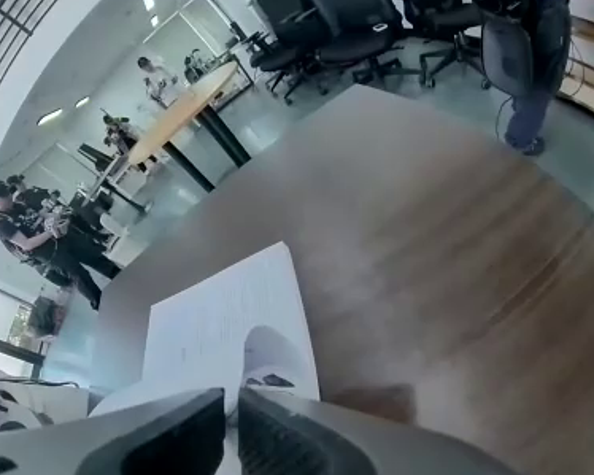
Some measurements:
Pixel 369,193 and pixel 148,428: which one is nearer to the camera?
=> pixel 148,428
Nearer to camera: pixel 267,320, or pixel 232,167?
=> pixel 267,320
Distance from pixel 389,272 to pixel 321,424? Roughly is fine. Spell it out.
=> one hundred ninety-two millimetres
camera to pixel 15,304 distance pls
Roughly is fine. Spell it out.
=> two thousand fifty-six millimetres
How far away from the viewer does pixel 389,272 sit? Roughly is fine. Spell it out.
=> two hundred forty millimetres
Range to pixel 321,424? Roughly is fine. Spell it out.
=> sixty-eight millimetres
